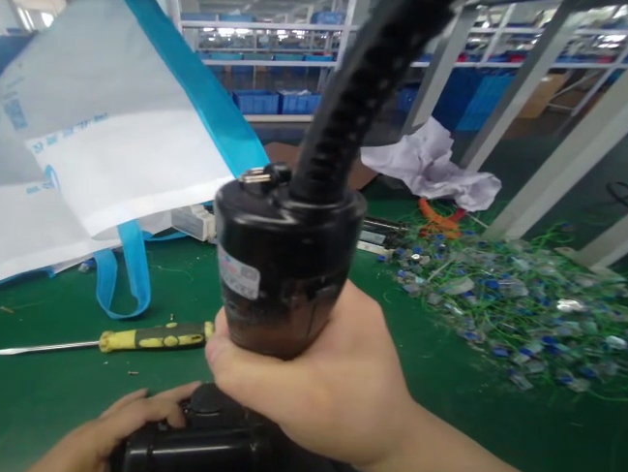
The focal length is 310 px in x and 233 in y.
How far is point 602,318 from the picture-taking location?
16.68 inches

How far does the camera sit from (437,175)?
2.454ft

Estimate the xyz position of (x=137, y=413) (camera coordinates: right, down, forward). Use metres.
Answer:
(-0.112, 0.152, 0.179)

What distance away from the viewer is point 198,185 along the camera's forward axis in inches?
14.37

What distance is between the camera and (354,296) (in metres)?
0.12

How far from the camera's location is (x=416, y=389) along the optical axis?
12.84 inches

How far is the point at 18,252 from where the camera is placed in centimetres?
34.7

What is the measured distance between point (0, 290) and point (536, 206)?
708 millimetres

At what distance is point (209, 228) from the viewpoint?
0.45 meters

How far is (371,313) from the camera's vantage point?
0.12 metres

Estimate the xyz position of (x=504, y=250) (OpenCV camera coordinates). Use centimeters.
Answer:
(24.1, 2.5, 46.3)

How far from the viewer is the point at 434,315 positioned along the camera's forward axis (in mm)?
413

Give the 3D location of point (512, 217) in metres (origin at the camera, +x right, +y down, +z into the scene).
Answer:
(0.265, -0.033, 0.489)
